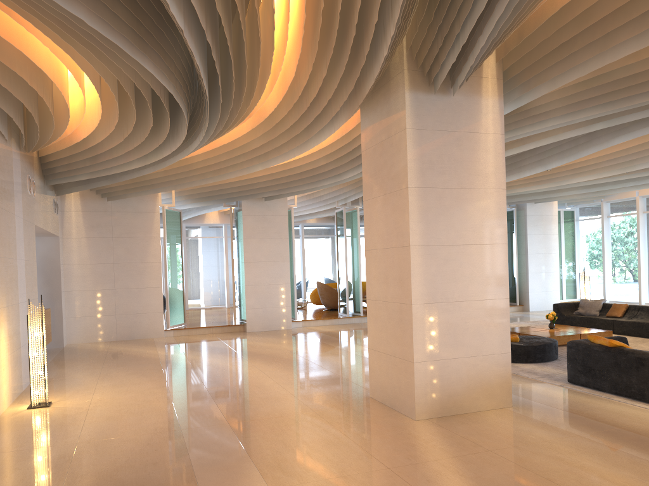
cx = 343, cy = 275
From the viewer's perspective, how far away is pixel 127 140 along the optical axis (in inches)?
359

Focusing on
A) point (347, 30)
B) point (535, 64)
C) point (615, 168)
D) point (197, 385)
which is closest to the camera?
point (347, 30)

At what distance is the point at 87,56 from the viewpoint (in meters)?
5.64

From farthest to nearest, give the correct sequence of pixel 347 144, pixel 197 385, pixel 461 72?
pixel 347 144
pixel 197 385
pixel 461 72

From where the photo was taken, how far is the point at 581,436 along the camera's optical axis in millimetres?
5309

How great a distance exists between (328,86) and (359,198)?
10.0m

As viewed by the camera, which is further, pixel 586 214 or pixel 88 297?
pixel 586 214

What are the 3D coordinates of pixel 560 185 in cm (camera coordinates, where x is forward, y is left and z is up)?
(1392, -537, 224)

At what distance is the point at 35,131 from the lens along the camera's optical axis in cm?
872

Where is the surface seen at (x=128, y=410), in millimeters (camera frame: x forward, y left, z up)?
(6909, 2643, -1662)

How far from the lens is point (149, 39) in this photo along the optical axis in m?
4.88

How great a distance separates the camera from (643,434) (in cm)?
530

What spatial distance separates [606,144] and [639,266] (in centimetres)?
925

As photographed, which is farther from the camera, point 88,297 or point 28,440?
point 88,297

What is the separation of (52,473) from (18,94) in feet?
14.3

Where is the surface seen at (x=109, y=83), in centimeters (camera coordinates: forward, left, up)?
(644, 269, 220)

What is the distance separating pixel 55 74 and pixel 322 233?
17463mm

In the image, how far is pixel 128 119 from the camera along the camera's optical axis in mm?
8272

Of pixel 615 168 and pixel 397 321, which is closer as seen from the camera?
pixel 397 321

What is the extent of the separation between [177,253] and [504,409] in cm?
1111

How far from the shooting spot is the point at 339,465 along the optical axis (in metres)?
4.75

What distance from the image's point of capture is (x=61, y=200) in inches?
539

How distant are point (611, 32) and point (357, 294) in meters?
12.1
